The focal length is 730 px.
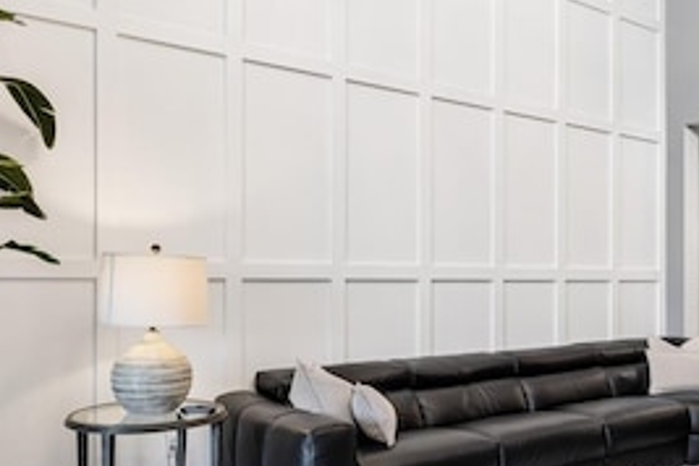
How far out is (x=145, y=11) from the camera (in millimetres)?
3829

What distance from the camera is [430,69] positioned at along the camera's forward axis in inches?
190

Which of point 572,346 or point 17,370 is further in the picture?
point 572,346

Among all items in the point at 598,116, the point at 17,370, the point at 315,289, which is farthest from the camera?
the point at 598,116

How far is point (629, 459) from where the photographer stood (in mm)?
4049

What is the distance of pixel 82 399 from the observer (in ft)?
11.7

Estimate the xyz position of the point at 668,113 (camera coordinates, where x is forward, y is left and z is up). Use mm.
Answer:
(6133, -2815, 1037)

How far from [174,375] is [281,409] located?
1.71ft

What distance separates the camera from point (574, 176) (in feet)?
18.3

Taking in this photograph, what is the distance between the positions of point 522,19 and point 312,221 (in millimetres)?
2377

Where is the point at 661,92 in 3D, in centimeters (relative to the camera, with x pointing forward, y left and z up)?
(617, -276, 122)

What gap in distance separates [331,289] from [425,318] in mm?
737

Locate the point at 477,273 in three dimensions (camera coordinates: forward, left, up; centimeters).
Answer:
(496, -91, -29)

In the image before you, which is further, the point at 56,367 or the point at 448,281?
the point at 448,281

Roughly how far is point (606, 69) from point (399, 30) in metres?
2.10

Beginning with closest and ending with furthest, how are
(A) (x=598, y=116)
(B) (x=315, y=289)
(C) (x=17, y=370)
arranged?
(C) (x=17, y=370) → (B) (x=315, y=289) → (A) (x=598, y=116)

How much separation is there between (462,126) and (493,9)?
926 mm

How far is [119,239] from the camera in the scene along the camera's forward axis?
3692 mm

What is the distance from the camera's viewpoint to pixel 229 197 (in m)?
4.00

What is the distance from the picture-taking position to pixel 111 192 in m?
3.68

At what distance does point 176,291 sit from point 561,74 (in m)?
3.68

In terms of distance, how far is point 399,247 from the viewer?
182 inches

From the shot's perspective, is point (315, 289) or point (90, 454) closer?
point (90, 454)
